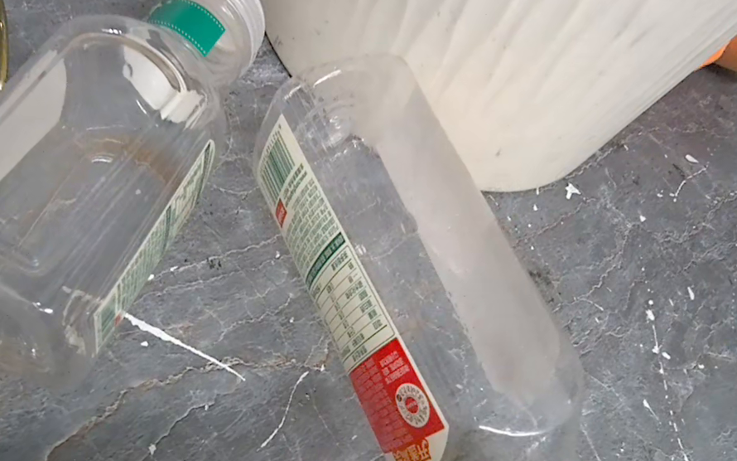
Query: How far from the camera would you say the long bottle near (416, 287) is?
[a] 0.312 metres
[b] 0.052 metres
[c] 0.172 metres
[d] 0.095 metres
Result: [c] 0.172 metres
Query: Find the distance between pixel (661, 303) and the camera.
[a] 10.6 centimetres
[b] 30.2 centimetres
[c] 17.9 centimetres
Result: [b] 30.2 centimetres
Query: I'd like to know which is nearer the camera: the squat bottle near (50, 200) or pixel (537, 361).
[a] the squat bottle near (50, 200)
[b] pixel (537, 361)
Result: [a] the squat bottle near (50, 200)
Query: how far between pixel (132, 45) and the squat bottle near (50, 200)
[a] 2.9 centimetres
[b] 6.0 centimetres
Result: [b] 6.0 centimetres
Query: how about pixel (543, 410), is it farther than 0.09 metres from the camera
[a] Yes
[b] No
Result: [a] Yes
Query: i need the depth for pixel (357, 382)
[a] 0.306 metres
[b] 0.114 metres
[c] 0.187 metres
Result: [c] 0.187 metres
